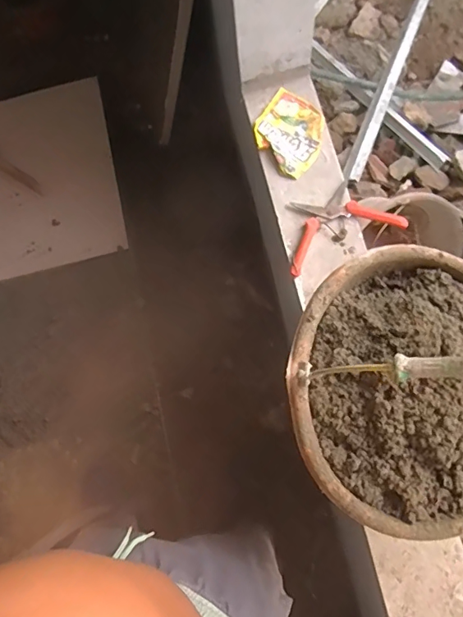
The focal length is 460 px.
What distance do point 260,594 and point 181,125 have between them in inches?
49.78

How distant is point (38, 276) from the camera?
129.1 cm

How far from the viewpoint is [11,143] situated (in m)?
1.380

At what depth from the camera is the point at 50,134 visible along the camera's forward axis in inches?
54.38

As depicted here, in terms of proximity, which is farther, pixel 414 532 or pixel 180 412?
pixel 180 412

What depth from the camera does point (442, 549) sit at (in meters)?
0.605

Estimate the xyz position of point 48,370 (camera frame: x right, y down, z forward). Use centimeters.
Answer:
(-48.3, 16.4, 122.7)

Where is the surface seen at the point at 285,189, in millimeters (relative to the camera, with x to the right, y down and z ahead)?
(86, -192, 747)

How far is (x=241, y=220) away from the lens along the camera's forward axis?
51.42 inches

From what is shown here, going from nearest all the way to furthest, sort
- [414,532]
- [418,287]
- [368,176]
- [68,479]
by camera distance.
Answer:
[414,532], [418,287], [68,479], [368,176]

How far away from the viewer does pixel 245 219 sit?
4.277 feet

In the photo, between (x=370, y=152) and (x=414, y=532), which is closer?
(x=414, y=532)

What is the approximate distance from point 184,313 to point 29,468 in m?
0.564

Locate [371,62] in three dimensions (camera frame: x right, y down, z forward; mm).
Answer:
(455, -799, 1509)

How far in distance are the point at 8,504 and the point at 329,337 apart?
1.043 meters

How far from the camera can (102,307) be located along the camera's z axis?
1.274m

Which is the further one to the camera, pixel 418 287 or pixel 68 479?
pixel 68 479

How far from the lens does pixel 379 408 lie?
0.458 metres

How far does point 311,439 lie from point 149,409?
84.6cm

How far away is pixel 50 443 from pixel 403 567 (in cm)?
92.0

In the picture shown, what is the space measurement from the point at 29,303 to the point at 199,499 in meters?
0.685

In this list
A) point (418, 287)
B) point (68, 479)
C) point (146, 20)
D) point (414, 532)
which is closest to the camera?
point (414, 532)

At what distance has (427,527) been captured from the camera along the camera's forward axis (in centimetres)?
44.6
